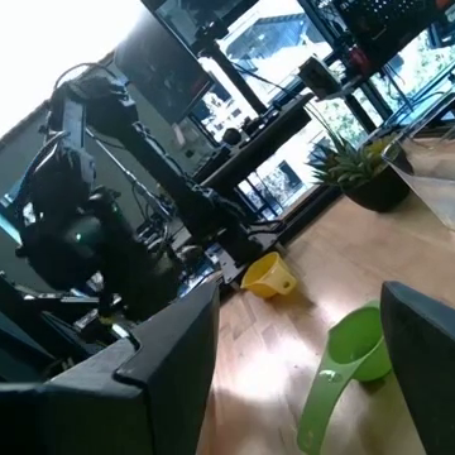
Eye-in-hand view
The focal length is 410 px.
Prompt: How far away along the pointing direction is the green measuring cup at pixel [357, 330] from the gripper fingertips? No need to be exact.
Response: 23 centimeters.

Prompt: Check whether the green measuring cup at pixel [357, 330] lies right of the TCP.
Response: Yes.

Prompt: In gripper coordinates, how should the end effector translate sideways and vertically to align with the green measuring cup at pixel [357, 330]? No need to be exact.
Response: Right: 7 centimeters and down: 17 centimeters.

